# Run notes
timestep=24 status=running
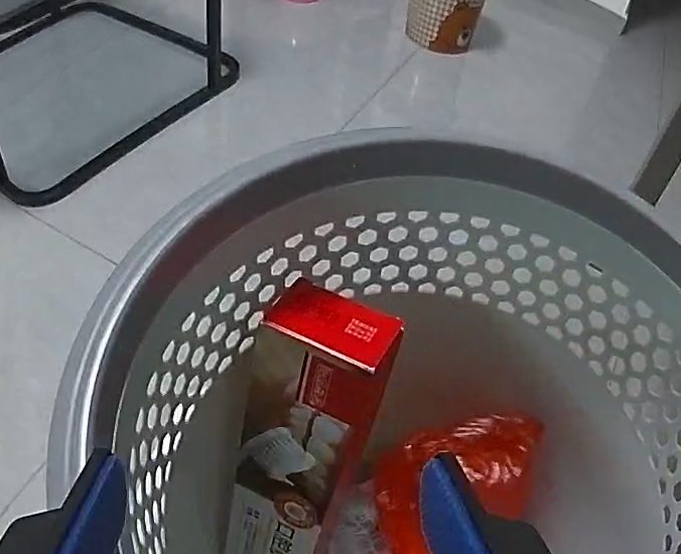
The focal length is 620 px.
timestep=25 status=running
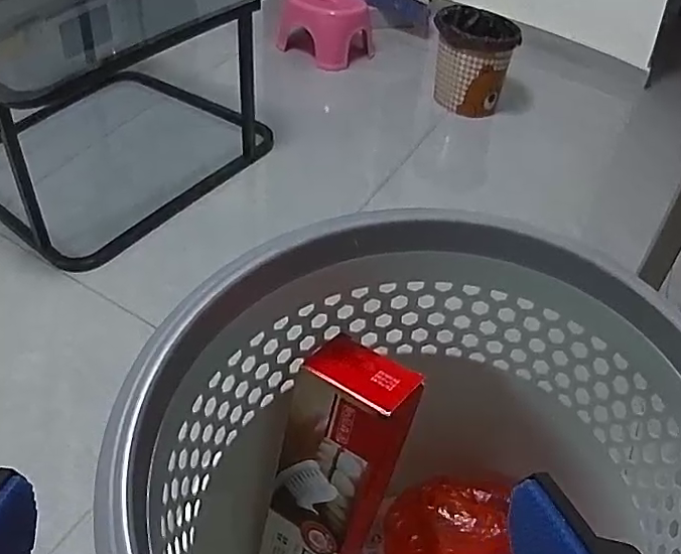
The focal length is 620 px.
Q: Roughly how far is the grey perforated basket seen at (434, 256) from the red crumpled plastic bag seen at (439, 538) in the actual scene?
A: 0.166 m
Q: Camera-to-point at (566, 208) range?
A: 1.515 m
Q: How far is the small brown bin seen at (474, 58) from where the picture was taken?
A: 1.636 m
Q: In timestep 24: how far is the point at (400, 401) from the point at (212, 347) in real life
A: 0.127 m
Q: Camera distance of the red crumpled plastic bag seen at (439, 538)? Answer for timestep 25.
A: 0.336 m
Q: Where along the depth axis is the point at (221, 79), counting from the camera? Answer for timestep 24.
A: 1.424 m
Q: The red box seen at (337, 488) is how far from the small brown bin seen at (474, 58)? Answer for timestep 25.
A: 1.561 m
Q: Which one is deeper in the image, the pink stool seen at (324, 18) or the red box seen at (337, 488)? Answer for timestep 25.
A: The pink stool
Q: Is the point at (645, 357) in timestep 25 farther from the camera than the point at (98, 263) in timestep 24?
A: No
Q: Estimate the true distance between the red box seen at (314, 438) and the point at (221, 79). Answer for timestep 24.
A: 1.311 m
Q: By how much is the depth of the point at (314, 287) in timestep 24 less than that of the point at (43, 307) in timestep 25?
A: 0.889 m
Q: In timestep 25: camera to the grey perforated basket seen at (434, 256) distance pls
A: 0.301 m
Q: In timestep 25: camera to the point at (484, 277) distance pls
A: 0.305 m
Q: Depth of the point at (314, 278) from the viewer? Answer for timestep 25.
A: 0.287 m
